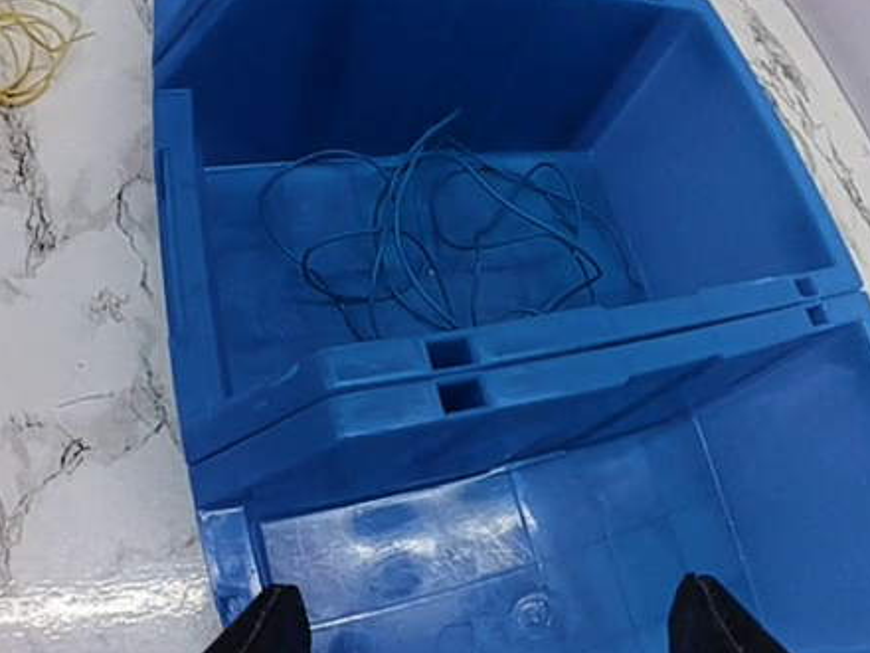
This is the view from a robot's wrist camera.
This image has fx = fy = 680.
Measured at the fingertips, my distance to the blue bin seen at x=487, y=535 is 0.166 metres.
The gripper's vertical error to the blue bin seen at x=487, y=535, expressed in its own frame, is 0.114 metres down.
